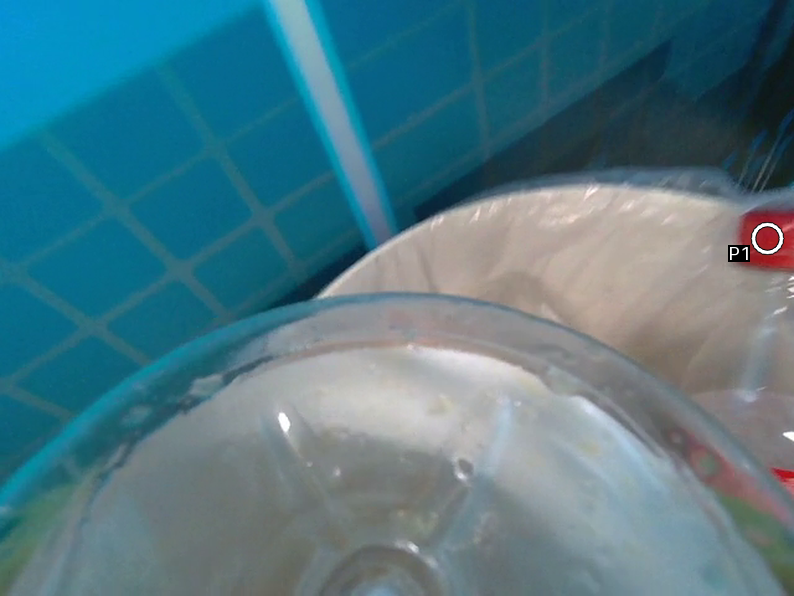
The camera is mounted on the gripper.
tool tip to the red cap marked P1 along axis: 88mm
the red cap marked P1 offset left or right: right: 122mm
